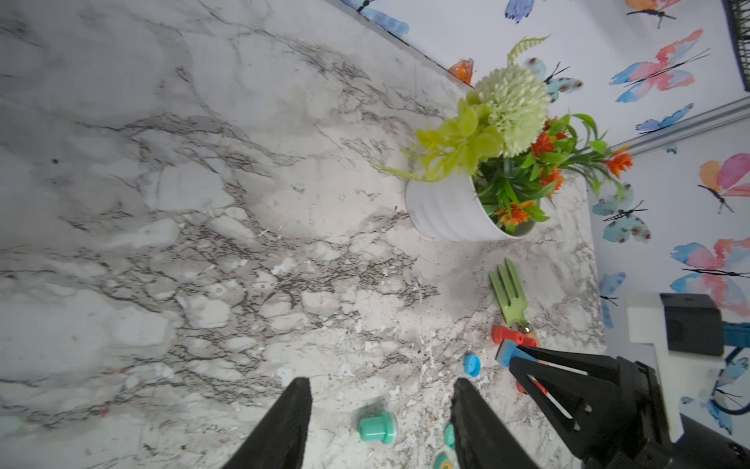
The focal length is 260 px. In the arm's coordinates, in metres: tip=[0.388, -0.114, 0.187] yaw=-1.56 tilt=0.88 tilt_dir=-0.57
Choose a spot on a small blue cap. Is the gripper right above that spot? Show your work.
Small blue cap: pixel (472, 365)
Spot straight below the gripper: (272, 339)
Gap right in the picture ~ 0.267 m
Gap up in the picture ~ -0.049 m
Picture right, in the arm's axes = (cos(yaw), sin(yaw)) = (cos(-1.56), sin(-1.56)) = (0.011, -1.000)
Picture up, in the arm's axes = (-sin(yaw), cos(yaw)) = (1.000, 0.011)
Move = gap right * picture right + gap up * picture up = 0.267 * (0.011, -1.000) + (-0.049) * (1.000, 0.011) = (-0.046, -0.268) m
Goal = tip + move = (0.388, -0.114) + (-0.046, -0.268) = (0.342, -0.382) m
Length of the move = sqrt((-0.046)**2 + (-0.268)**2) = 0.272 m
Lined up (within 0.02 m)? 0.272 >= 0.02, so no
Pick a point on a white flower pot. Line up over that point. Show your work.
White flower pot: pixel (443, 206)
Spot straight below the gripper: (272, 339)
Gap right in the picture ~ 0.140 m
Gap up in the picture ~ 0.119 m
Picture right, in the arm's axes = (cos(yaw), sin(yaw)) = (cos(-1.56), sin(-1.56)) = (0.011, -1.000)
Picture up, in the arm's axes = (-sin(yaw), cos(yaw)) = (1.000, 0.011)
Move = gap right * picture right + gap up * picture up = 0.140 * (0.011, -1.000) + 0.119 * (1.000, 0.011) = (0.121, -0.139) m
Goal = tip + move = (0.388, -0.114) + (0.121, -0.139) = (0.509, -0.253) m
Length of the move = sqrt(0.121**2 + (-0.139)**2) = 0.184 m
Lined up before the move (within 0.02 m)? 0.184 >= 0.02, so no
